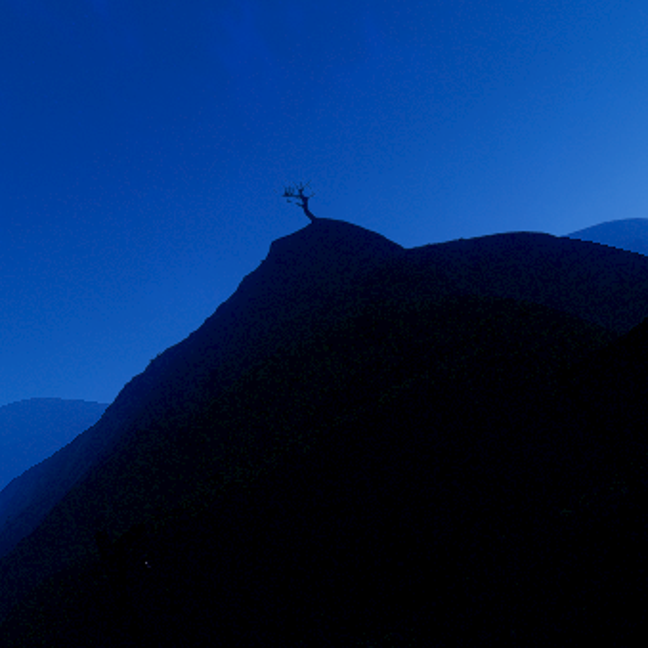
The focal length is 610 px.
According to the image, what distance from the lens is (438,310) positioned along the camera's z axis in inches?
710

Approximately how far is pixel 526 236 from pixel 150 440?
2360cm

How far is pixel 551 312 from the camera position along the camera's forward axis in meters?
16.4

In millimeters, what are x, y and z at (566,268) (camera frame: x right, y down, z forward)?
(12970, -3035, 33586)

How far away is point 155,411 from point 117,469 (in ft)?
41.9

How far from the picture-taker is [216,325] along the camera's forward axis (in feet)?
143

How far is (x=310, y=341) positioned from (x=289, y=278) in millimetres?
23151

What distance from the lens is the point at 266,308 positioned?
4021cm

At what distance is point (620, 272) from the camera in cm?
3314

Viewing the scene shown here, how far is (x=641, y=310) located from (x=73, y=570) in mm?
25336

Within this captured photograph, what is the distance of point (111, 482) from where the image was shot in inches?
918

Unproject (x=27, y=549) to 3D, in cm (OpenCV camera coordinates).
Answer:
(-1269, 960, 2571)

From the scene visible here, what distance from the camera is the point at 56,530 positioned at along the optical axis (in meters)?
25.7

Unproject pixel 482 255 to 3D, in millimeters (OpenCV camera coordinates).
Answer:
(8750, -3883, 34496)

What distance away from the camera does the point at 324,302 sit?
28678mm

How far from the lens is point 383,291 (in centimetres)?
2624

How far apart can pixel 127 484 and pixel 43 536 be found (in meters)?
7.63
